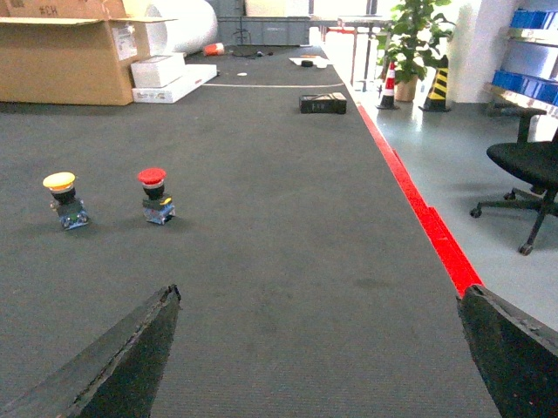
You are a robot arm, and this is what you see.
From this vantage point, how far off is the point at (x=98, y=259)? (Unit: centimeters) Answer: 45.8 cm
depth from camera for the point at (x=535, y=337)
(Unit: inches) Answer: 2.9 in
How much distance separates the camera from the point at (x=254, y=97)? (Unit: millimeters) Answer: 1257 mm
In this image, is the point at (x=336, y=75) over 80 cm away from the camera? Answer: yes
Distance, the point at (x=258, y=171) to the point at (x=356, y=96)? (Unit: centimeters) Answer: 72.6 cm
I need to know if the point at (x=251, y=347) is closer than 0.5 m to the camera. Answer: yes
